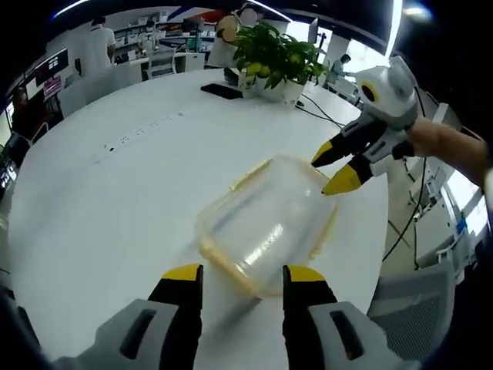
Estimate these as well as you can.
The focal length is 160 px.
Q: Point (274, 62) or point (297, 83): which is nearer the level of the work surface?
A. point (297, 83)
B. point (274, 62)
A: A. point (297, 83)
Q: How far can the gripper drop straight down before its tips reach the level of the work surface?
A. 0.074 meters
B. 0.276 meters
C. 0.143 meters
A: A. 0.074 meters
